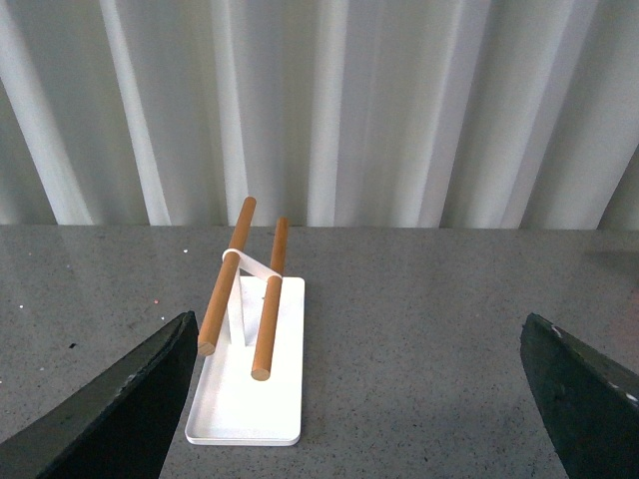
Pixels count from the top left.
Question: Under 100 centimeters from the camera, the spot at (x=16, y=148)?
Answer: Yes.

Question: Of the spot at (x=388, y=451) and the spot at (x=161, y=425), which lies nearer to the camera? Answer in a sentence.
Answer: Checking the spot at (x=388, y=451) against the spot at (x=161, y=425), the one with less depth is the spot at (x=161, y=425).

Question: Check: the spot at (x=354, y=457) nearer than 71 centimeters to camera?
Answer: Yes.

